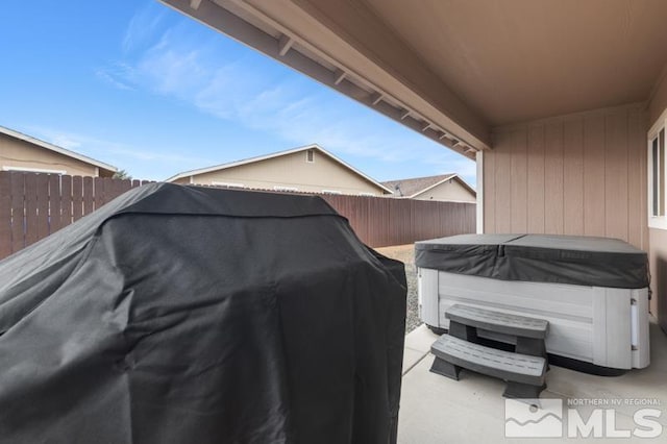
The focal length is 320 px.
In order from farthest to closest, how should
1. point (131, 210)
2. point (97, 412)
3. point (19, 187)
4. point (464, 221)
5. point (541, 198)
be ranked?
point (464, 221) > point (541, 198) > point (19, 187) > point (131, 210) > point (97, 412)

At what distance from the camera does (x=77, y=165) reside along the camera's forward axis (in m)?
8.43

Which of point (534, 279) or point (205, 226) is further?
point (534, 279)

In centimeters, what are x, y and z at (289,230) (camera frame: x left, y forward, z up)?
(16, 117, -3)

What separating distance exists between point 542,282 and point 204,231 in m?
2.83

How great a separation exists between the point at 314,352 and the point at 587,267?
2.57m

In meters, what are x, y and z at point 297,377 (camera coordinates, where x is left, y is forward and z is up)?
(0.10, 0.88, -0.43)

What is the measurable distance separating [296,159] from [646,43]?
11.3 meters

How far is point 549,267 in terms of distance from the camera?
8.77 feet

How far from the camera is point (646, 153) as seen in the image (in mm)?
4090

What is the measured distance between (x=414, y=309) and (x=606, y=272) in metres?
2.46

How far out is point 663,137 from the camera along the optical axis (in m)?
3.34

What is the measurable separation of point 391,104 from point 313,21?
1.97 metres

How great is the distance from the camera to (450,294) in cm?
322

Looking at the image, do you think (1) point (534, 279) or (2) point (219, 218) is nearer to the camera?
(2) point (219, 218)

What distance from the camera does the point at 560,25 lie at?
2441mm

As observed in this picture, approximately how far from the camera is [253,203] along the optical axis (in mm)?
1196

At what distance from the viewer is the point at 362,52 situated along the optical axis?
2227mm

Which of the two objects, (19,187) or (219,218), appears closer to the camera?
(219,218)

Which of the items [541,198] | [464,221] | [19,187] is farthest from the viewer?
[464,221]

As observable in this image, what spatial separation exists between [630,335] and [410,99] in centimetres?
260

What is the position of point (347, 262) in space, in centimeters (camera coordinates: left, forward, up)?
(-5, 118, -15)

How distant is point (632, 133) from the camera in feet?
13.9
